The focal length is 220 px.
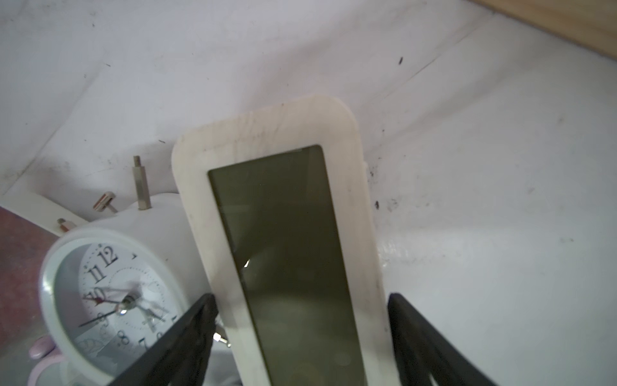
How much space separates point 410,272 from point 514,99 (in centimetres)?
10.1

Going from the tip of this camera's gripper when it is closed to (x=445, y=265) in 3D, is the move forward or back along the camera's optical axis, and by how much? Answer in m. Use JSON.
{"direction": "forward", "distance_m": 0.034}

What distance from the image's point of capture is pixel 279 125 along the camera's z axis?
76mm

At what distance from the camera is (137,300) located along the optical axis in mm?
109

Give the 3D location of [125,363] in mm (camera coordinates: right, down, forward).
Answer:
(-90, 86, 111)

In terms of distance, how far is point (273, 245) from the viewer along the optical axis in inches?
3.39

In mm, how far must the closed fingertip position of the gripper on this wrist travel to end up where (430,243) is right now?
85

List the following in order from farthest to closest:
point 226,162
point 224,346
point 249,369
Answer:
point 224,346, point 249,369, point 226,162

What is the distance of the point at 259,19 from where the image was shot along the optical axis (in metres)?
0.11

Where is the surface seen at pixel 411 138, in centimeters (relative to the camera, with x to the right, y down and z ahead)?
(5.9, -2.3, 11.6)

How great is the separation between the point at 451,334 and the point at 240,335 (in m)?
0.13

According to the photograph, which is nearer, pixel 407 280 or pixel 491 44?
pixel 491 44

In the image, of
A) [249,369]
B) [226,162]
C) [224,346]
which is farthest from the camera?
[224,346]

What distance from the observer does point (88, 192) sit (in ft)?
0.46

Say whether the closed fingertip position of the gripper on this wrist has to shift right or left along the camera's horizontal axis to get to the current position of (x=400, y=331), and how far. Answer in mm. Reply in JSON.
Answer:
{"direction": "right", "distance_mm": 38}

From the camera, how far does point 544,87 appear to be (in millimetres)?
106

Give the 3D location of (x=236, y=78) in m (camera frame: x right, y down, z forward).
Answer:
(-0.035, -0.054, 0.117)

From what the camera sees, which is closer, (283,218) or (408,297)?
(283,218)

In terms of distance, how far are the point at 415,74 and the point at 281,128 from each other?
81mm

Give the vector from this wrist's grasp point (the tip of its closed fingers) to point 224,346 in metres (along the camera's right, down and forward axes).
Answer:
(-0.056, 0.059, 0.062)

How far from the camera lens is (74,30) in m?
0.12

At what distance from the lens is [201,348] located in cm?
8.1

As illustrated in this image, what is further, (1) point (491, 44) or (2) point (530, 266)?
(2) point (530, 266)

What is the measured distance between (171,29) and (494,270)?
0.22m

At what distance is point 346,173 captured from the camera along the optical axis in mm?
77

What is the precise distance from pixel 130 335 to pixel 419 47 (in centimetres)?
20.3

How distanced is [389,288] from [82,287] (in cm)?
17.1
